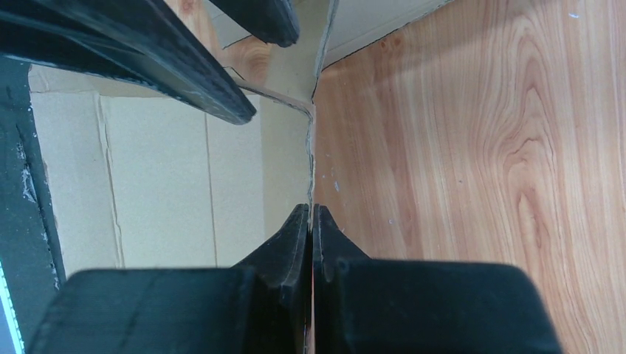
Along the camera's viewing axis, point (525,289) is 0.03 m out.
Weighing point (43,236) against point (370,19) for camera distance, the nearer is point (370,19).
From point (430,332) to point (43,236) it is 0.37 m.
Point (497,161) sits 0.25 m from the camera.
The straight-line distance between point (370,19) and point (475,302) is 0.26 m.
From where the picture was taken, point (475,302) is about 0.03 m away.
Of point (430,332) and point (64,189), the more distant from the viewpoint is point (64,189).
